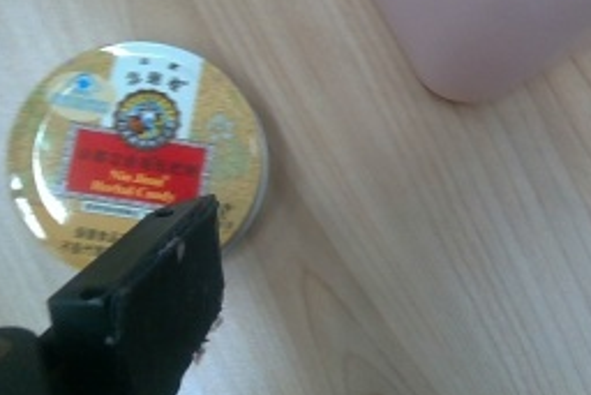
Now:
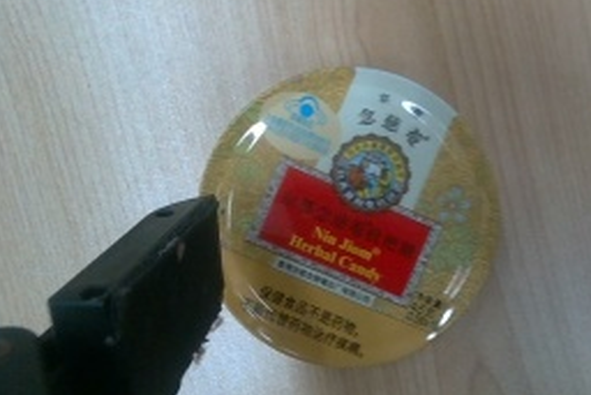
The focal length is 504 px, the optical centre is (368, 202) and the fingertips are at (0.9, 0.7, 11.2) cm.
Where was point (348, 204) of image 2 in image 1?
[134, 146]
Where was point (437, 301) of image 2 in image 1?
[226, 205]
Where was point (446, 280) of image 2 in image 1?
[229, 186]
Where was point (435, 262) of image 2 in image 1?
[216, 174]
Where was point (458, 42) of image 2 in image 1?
[218, 22]
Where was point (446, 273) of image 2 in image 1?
[227, 181]
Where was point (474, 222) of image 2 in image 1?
[240, 137]
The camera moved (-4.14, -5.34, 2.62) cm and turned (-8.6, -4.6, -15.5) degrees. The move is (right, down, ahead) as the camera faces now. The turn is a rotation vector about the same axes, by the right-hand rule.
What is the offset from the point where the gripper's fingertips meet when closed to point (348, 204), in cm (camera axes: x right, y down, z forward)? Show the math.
In image 1: (134, 146)
Lens distortion: small
Without the rotation = (134, 146) rotated by (8.6, 4.6, 15.5) degrees = (207, 15)
Disparity in y = 15 - 204 = -189 px
Pixels from centre = 15 - 202 = -187 px
Depth = (focal length * move down - pixels from centre * move ahead) / disparity = (504 * (-5.34) - (-187) * 2.62) / (-189) = (-2691.36 - (-489.94)) / (-189) = -2201.42 / (-189) = 11.6 cm
Right of the camera = (x - centre x) * depth / focal length = (348 - 368) * 11.6 / 504 = -0.5 cm
Down from the camera = (y - centre y) * depth / focal length = (204 - 202) * 11.6 / 504 = 0.0 cm
From the fingertips = (right, down, depth) - fingertips = (-0.5, 0.0, 11.6) - (0.9, 0.7, 11.2) = (-1.4, -0.7, 0.4) cm
Would the fingertips close on that exact spot? maybe
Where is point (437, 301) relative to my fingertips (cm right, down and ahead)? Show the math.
In image 1: (226, 205)
Lens distortion: small
Without the rotation = (226, 205) rotated by (8.6, 4.6, 15.5) degrees = (281, 98)
Disparity in y = 98 - 301 = -203 px
Pixels from centre = 98 - 202 = -104 px
Depth = (focal length * move down - pixels from centre * move ahead) / disparity = (504 * (-5.34) - (-104) * 2.62) / (-203) = (-2691.36 - (-272.48)) / (-203) = -2418.88 / (-203) = 11.9 cm
Right of the camera = (x - centre x) * depth / focal length = (437 - 368) * 11.9 / 504 = 1.6 cm
Down from the camera = (y - centre y) * depth / focal length = (301 - 202) * 11.9 / 504 = 2.3 cm
From the fingertips = (right, down, depth) - fingertips = (1.6, 2.3, 11.9) - (0.9, 0.7, 11.2) = (0.7, 1.6, 0.7) cm
Would the fingertips close on that exact spot? no
